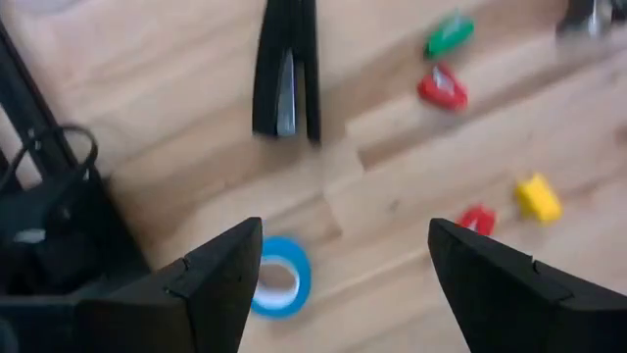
The displacement from the fingertips to the black stapler located at (288,38) in the end-effector frame is 31mm to the left, 73mm up and 158mm forward.
